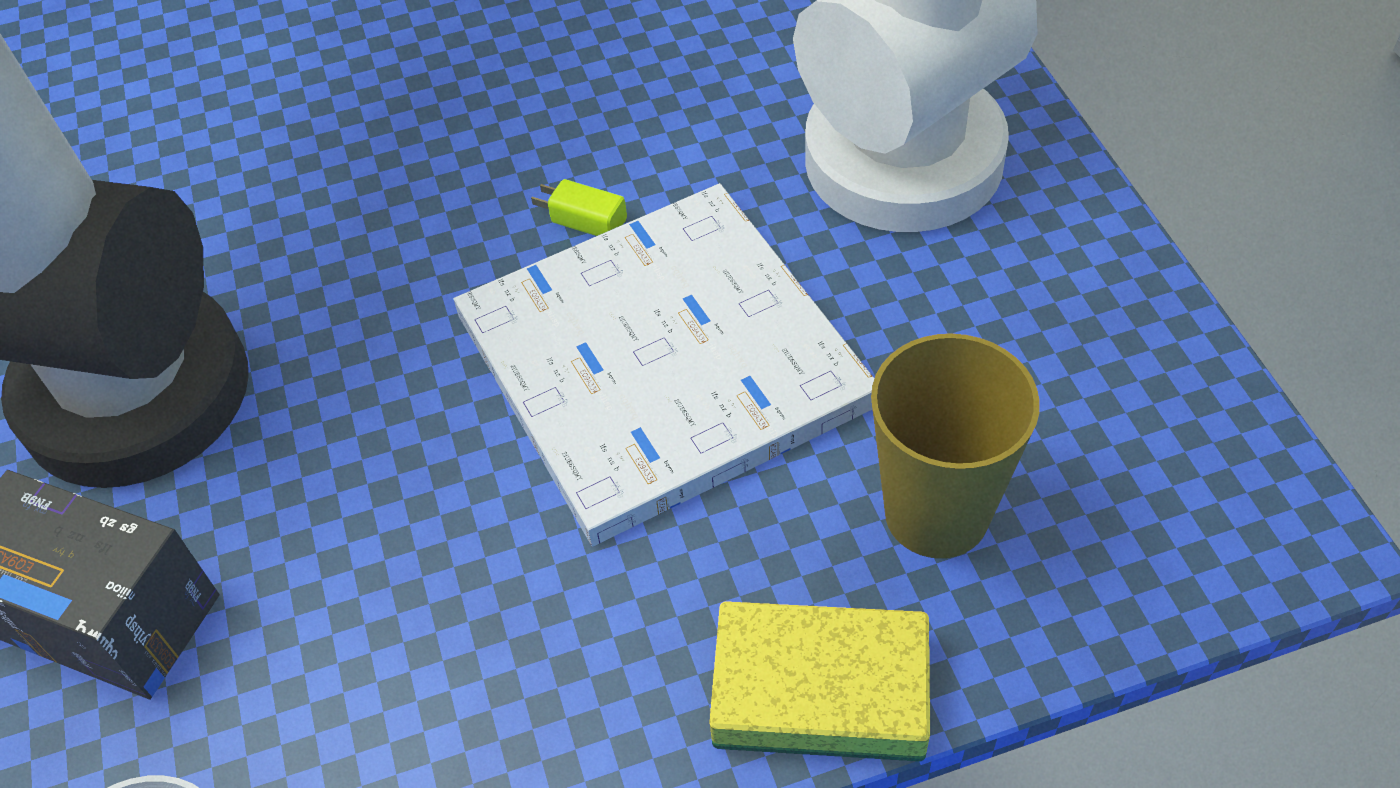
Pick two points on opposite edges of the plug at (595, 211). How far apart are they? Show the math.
Real span ≈ 5.3 cm
Edges: (549, 198), (624, 220)
Span in pixels = √((624 - 549)² + (220 - 198)²) = 78 px
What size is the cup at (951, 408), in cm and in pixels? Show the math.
Real span ≈ 12.3 cm
Edges: (893, 534), (984, 339)
Span in pixels = √((984 - 893)² + (534 - 339)²) = 215 px
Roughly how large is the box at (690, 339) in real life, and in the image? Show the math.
Real span ≈ 19.6 cm
Edges: (521, 423), (800, 286)
Span in pixels = √((800 - 521)² + (423 - 286)²) = 311 px
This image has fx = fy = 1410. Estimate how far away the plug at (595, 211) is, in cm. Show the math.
Distance from the camera = focal length · real span / span in pixels = 1410 · 5.3 / 78 = 95.8 cm
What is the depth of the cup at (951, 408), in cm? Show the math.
Distance from the camera = focal length · real span / span in pixels = 1410 · 12.3 / 215 = 80.7 cm
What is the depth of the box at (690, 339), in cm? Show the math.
Distance from the camera = focal length · real span / span in pixels = 1410 · 19.6 / 311 = 88.9 cm
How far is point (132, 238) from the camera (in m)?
0.759
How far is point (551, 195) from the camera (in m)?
0.945
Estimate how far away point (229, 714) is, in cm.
75.9
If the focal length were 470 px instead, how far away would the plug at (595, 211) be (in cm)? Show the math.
Distance from the camera = focal length · real span / span in pixels = 470 · 5.3 / 78 = 31.9 cm
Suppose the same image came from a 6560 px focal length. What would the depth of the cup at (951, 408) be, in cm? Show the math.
Distance from the camera = focal length · real span / span in pixels = 6560 · 12.3 / 215 = 375.3 cm
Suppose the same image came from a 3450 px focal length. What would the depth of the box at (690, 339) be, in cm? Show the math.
Distance from the camera = focal length · real span / span in pixels = 3450 · 19.6 / 311 = 217.4 cm
